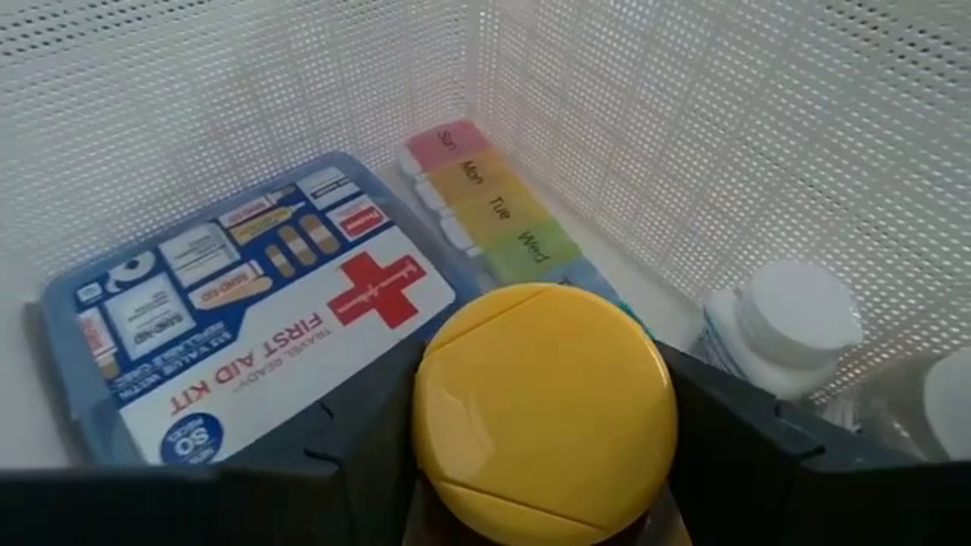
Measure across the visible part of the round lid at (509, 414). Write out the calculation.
Physical size ≈ 4.3 cm
Edge pixels: (413, 414), (674, 414)
Size in pixels = 674 − 413 = 261 px
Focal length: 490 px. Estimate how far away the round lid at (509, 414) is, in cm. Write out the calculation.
Depth = focal length × physical size ÷ size in pixels = 490 × 4.3 ÷ 261 = 8.1 cm
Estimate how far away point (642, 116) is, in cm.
24.8
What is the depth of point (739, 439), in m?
0.070
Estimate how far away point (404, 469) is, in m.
0.085
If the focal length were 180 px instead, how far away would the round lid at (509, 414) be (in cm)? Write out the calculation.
Depth = focal length × physical size ÷ size in pixels = 180 × 4.3 ÷ 261 = 3.0 cm
